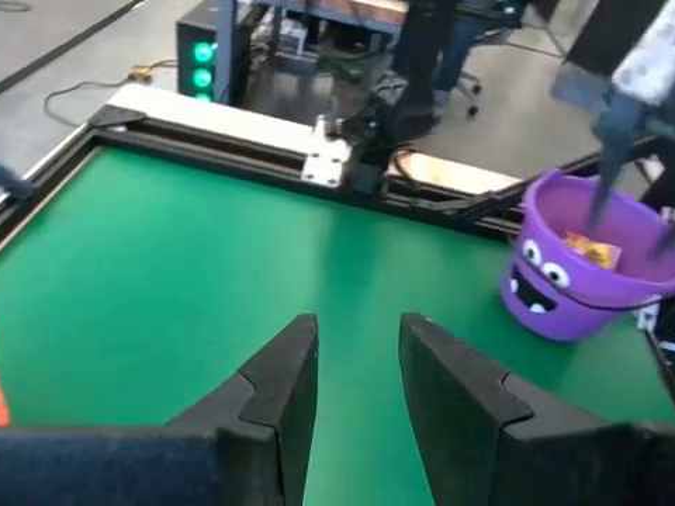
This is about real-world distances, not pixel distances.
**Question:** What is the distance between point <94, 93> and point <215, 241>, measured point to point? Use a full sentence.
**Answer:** A string stretched from point <94, 93> to point <215, 241> would measure 2.328 m.

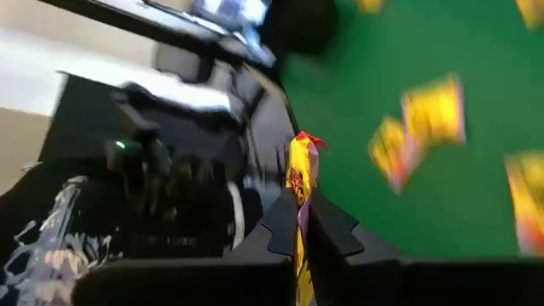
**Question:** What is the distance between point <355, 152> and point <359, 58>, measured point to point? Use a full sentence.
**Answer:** A string stretched from point <355, 152> to point <359, 58> would measure 0.187 m.

